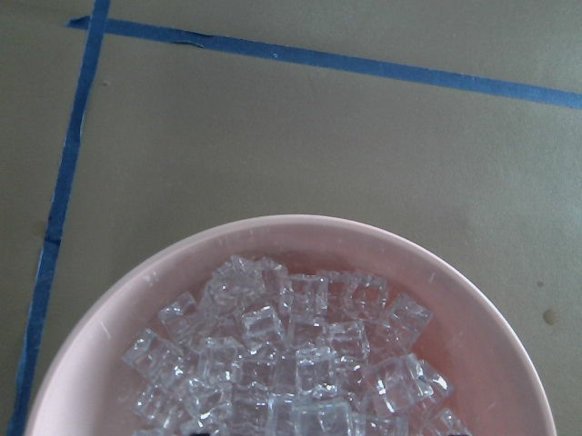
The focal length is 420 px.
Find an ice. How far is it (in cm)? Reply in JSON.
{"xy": [316, 381], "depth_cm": 21.0}
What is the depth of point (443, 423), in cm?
21.0
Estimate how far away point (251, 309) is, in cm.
21.3
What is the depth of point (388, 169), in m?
0.268
